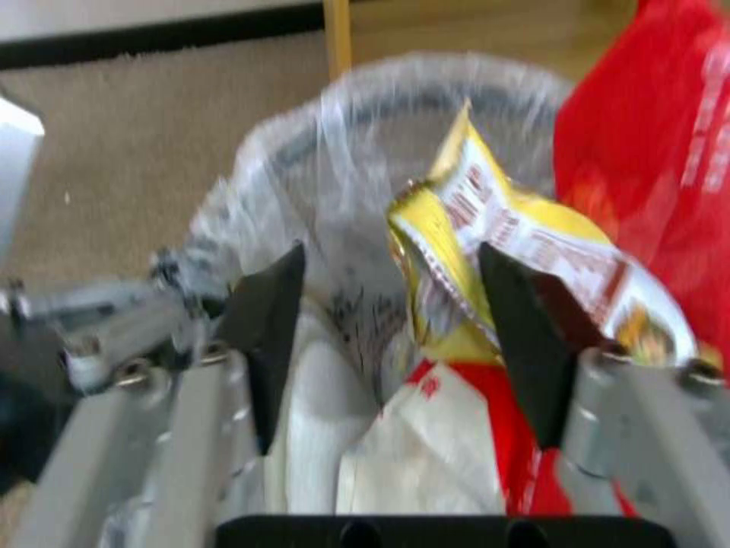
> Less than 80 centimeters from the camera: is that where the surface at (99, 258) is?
yes
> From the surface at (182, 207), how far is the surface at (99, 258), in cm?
~12.2 centimeters
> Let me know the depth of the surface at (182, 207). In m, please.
It's about 0.552 meters away.
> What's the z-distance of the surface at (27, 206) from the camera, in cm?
Somewhere near 55.8 centimeters.
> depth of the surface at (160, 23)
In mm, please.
Somewhere near 751 millimeters.
